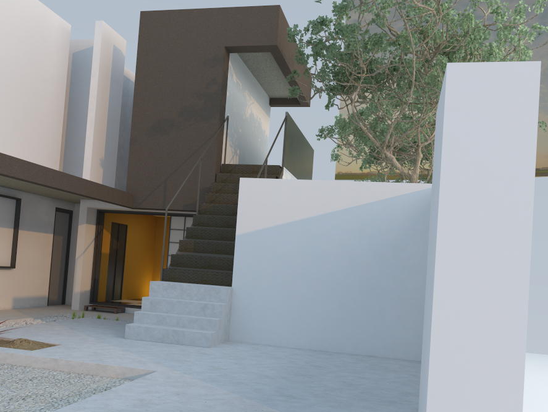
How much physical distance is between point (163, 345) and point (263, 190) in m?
2.44

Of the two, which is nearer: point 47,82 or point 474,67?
point 474,67

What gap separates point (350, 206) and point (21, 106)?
21.7 ft

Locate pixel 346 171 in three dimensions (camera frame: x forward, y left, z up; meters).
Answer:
(21.86, -2.90, 1.37)

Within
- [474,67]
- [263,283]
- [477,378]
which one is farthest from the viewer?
[263,283]

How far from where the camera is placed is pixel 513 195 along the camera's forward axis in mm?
2959

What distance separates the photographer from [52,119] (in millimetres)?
11035

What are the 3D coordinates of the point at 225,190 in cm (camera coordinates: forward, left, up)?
(963, 86, 26)

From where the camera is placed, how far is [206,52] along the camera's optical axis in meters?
10.3

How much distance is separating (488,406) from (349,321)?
4175 millimetres

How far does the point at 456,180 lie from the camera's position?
3.03m

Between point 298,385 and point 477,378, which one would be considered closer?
point 477,378

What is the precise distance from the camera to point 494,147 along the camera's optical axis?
301 centimetres

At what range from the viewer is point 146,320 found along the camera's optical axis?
23.1 feet

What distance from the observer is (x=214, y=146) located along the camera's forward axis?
32.9 feet

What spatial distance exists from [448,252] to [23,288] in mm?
9308

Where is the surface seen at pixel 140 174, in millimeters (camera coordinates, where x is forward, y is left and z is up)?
(10293, 2503, 578)

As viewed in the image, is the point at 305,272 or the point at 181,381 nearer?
the point at 181,381

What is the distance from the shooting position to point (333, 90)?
30.6 ft

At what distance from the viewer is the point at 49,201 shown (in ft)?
36.0

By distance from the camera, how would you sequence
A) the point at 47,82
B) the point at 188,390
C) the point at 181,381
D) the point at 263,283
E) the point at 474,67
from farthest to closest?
1. the point at 47,82
2. the point at 263,283
3. the point at 181,381
4. the point at 188,390
5. the point at 474,67

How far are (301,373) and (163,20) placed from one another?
25.3 feet

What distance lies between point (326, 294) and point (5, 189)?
6255 mm
